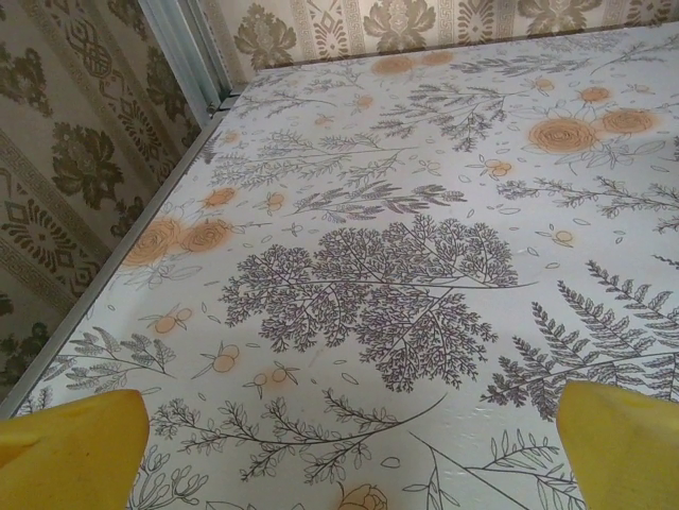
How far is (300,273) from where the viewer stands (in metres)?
0.231

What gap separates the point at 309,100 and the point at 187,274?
0.205 meters

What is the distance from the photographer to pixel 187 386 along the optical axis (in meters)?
0.196

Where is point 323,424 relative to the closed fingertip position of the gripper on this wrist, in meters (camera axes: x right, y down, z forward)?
(-0.010, 0.036, 0.077)

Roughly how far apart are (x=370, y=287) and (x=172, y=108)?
1.120ft

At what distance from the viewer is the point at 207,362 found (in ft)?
0.666

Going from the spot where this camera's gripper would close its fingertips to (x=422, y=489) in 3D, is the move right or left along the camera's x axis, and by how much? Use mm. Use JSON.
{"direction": "right", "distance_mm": 27}

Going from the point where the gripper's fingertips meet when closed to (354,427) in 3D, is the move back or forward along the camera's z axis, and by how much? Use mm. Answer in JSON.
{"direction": "forward", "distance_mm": 74}

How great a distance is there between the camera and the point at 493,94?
0.319 meters

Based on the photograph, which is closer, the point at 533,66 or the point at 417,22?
the point at 533,66

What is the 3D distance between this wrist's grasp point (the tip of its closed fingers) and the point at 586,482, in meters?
0.051

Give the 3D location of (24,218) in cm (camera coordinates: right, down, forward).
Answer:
(-22.2, -2.6, 28.5)

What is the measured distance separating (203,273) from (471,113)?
0.222m

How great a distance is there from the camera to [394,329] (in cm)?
19.5

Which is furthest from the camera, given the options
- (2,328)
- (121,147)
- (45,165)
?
(121,147)

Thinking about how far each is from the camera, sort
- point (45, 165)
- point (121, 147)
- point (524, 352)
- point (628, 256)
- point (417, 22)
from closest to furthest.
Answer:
point (524, 352) < point (628, 256) < point (45, 165) < point (121, 147) < point (417, 22)

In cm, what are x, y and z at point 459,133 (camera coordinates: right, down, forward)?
(8.3, -8.7, 29.2)

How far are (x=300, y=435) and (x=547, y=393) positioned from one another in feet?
0.330

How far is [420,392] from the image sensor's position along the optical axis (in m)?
0.172

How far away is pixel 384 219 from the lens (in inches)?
9.74

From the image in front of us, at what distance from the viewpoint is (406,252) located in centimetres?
22.6

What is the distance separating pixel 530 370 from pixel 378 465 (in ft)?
0.240

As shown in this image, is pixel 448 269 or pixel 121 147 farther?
pixel 121 147

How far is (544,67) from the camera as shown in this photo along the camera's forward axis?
0.331 m

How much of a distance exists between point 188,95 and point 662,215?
43.9 centimetres

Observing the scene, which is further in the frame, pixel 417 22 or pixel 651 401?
pixel 417 22

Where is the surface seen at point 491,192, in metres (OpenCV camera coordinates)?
(0.088, -0.037, 0.244)
